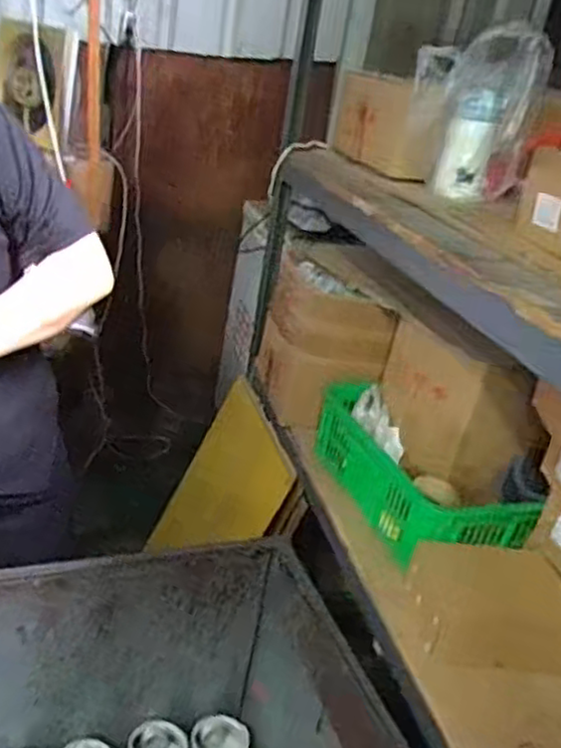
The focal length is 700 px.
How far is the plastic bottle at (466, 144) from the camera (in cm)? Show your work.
Edges: (483, 88), (453, 200)
Real size: about 19.8 cm
Apparent size = sqrt((483 - 453)^2 + (200 - 88)^2) = 116 px
Distance from the camera = focal length * real size / apparent size = 700 * 19.8 / 116 = 119.5 cm
